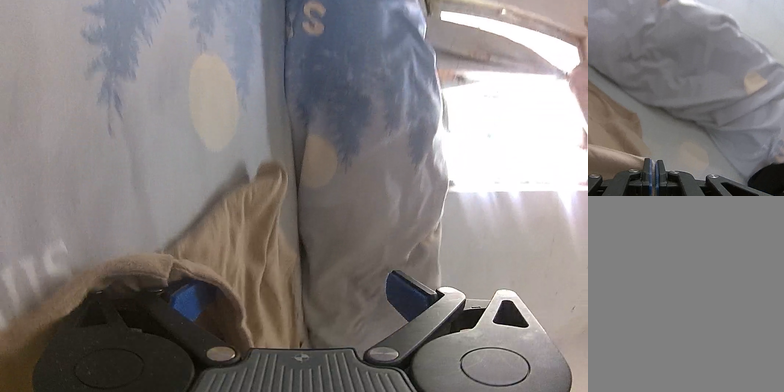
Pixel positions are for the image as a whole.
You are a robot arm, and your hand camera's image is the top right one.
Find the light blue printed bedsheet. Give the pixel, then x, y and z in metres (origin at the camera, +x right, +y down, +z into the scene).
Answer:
(674, 132), at (-0.031, 0.098, 0.500)

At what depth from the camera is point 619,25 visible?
42.8 cm

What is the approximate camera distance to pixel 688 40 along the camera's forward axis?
0.452 metres

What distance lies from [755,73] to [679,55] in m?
0.232

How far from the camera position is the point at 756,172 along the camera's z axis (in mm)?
516

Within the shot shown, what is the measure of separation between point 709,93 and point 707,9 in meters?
0.234

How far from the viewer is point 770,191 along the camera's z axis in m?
0.461

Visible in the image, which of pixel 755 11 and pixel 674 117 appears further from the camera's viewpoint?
pixel 755 11

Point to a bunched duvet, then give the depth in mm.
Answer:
(679,56), 465 mm

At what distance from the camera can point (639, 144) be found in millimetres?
373

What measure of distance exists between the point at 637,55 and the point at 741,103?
0.314m

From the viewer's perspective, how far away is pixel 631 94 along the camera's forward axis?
0.490 m

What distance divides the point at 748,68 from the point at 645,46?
0.295 meters

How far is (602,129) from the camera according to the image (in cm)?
36.4

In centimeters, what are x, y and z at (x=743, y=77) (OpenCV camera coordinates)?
(16.6, -6.2, 50.5)

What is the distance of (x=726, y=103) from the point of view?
19.68 inches

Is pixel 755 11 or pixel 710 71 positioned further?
pixel 755 11

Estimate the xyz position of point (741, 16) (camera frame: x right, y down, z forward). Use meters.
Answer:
(0.332, -0.463, 0.920)

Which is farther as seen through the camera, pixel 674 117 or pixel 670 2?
pixel 674 117
